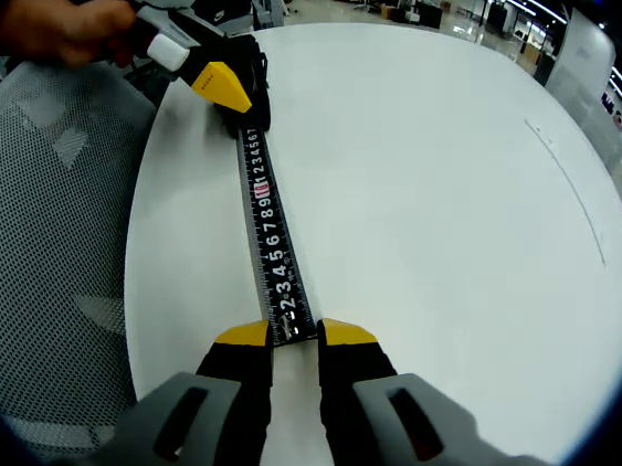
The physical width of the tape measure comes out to 2.4 centimeters.
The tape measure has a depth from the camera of 12.6 centimeters.
